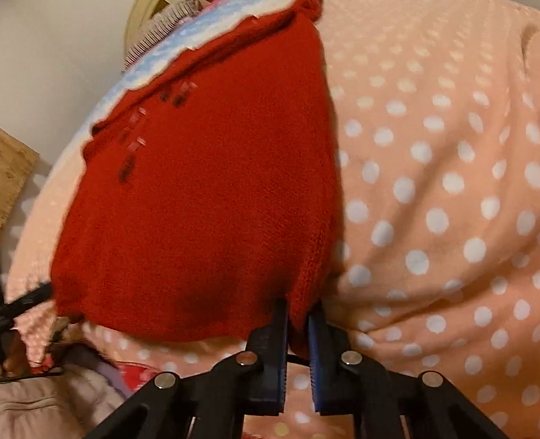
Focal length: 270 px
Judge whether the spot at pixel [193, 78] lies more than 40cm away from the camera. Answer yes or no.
No
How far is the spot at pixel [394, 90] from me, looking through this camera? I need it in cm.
11cm or so.
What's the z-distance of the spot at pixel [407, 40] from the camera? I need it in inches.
Roughly 5in.
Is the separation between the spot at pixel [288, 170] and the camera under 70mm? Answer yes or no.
No
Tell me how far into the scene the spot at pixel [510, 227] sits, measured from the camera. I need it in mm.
Approximately 68mm.
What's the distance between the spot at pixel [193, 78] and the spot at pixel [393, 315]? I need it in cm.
I get 29cm.
